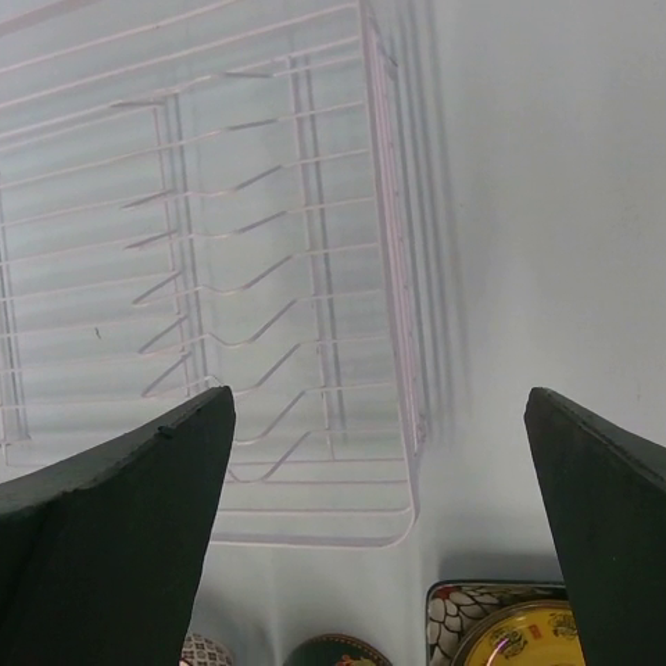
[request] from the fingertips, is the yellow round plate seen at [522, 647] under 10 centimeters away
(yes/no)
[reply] no
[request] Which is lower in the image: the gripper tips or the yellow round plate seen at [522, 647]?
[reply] In the image, the yellow round plate seen at [522, 647] appears lower than the gripper tips.
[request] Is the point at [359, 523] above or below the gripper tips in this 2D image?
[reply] The point at [359, 523] appears below the gripper tips in the 2D image.
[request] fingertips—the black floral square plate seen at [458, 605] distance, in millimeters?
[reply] 256 millimeters in a straight line.
